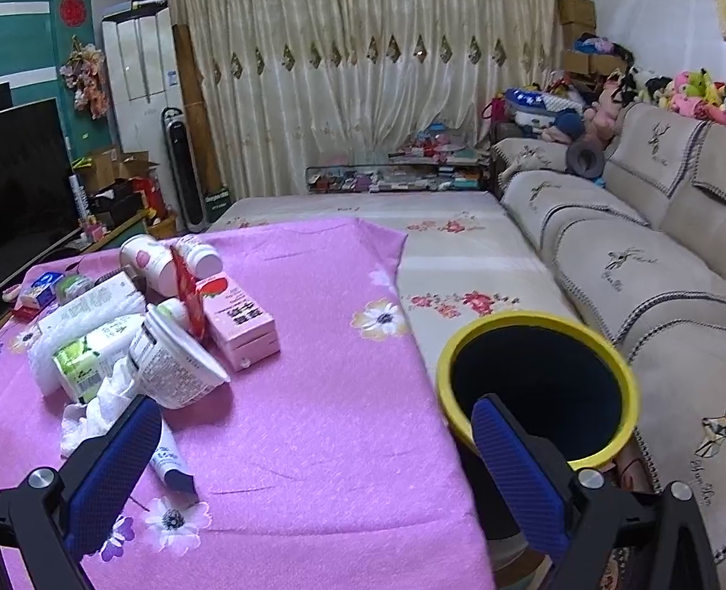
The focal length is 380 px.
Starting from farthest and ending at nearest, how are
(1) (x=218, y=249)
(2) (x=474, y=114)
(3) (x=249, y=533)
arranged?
1. (2) (x=474, y=114)
2. (1) (x=218, y=249)
3. (3) (x=249, y=533)

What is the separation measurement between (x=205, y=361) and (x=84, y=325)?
0.154 m

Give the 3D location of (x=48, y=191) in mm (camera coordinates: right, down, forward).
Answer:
(-1716, -588, 1485)

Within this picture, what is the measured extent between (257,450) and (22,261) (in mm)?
2009

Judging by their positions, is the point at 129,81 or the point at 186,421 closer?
the point at 186,421

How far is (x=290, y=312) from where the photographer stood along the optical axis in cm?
40.9

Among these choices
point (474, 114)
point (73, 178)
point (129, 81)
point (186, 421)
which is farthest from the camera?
point (474, 114)

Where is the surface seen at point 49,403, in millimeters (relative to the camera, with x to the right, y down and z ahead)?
(-319, 116, 278)

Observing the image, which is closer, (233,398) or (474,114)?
(233,398)

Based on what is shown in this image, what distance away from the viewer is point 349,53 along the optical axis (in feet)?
7.931

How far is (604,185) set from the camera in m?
1.734

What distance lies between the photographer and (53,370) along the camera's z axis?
0.262 meters

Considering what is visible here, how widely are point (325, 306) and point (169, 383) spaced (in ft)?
0.668

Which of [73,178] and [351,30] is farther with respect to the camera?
[351,30]

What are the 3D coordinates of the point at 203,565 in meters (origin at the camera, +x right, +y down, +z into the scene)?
(-0.094, 0.172, 0.176)

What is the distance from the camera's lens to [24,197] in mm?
1324

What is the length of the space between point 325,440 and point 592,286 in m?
1.123

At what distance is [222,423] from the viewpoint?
280mm

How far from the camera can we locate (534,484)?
0.073 metres

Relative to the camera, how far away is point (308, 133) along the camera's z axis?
277.9 cm

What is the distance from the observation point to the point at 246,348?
32.7cm

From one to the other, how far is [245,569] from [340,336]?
0.780ft

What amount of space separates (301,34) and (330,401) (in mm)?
2910
